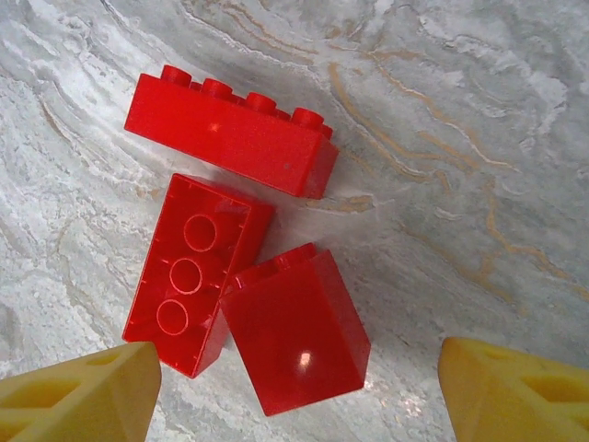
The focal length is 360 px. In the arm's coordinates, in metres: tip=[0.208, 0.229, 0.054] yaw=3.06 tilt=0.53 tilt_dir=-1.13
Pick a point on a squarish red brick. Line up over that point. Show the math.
Squarish red brick: at (294, 332)
Going straight down, the gripper lands at: (307, 347)
Error right in the picture: about -0.004 m
Error up in the picture: about 0.004 m
Picture right, in the arm's axes = (cos(yaw), sin(yaw)) = (cos(3.06), sin(3.06)) = (-0.997, 0.082)
Picture up, in the arm's axes = (-sin(yaw), cos(yaw)) = (-0.082, -0.997)
Move = error right * picture right + error up * picture up = -0.004 * (-0.997, 0.082) + 0.004 * (-0.082, -0.997) = (0.004, -0.004) m
New position = tip + move = (0.208, 0.229) + (0.004, -0.004) = (0.212, 0.225) m
Length of the move = sqrt(0.004^2 + (-0.004)^2) = 0.006 m
Lined up before the move (within 0.02 m)? 0.006 < 0.02, so yes
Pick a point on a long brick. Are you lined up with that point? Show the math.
Long brick: at (231, 129)
Going straight down, the gripper lands at: (307, 347)
Error right in the picture: about -0.021 m
Error up in the picture: about 0.063 m
Picture right, in the arm's axes = (cos(yaw), sin(yaw)) = (cos(3.06), sin(3.06)) = (-0.997, 0.082)
Picture up, in the arm's axes = (-sin(yaw), cos(yaw)) = (-0.082, -0.997)
Move = error right * picture right + error up * picture up = -0.021 * (-0.997, 0.082) + 0.063 * (-0.082, -0.997) = (0.016, -0.065) m
New position = tip + move = (0.208, 0.229) + (0.016, -0.065) = (0.224, 0.164) m
Length of the move = sqrt(0.016^2 + (-0.065)^2) = 0.067 m
Lined up (within 0.02 m)? 0.067 >= 0.02, so no
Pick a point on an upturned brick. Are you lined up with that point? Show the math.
Upturned brick: at (194, 271)
Going straight down, the gripper lands at: (307, 347)
Error right in the picture: about -0.044 m
Error up in the picture: about 0.020 m
Picture right, in the arm's axes = (cos(yaw), sin(yaw)) = (cos(3.06), sin(3.06)) = (-0.997, 0.082)
Picture up, in the arm's axes = (-sin(yaw), cos(yaw)) = (-0.082, -0.997)
Move = error right * picture right + error up * picture up = -0.044 * (-0.997, 0.082) + 0.020 * (-0.082, -0.997) = (0.042, -0.024) m
New position = tip + move = (0.208, 0.229) + (0.042, -0.024) = (0.250, 0.205) m
Length of the move = sqrt(0.042^2 + (-0.024)^2) = 0.048 m
Lined up (within 0.02 m)? 0.048 >= 0.02, so no
